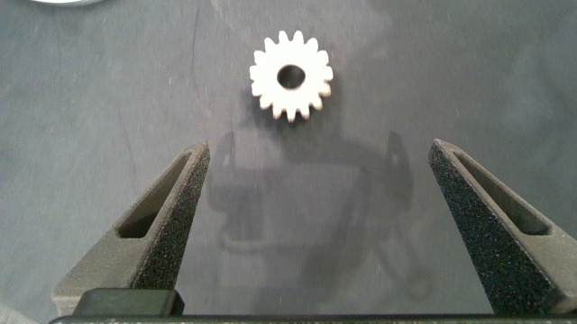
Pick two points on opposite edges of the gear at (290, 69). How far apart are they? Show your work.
Physical span ≈ 4.0 cm
Edge pixels: (284, 31), (297, 111)
Span in the image = sqrt((297 - 284)^2 + (111 - 31)^2) = 81 px
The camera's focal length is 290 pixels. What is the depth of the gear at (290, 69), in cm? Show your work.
Distance = focal length * physical span / span in the image = 290 * 4.0 / 81 = 14.3 cm
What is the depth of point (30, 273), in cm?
21.1
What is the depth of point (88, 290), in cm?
6.3
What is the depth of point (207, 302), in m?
0.21
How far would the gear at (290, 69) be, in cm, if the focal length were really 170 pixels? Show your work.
Distance = focal length * physical span / span in the image = 170 * 4.0 / 81 = 8.4 cm
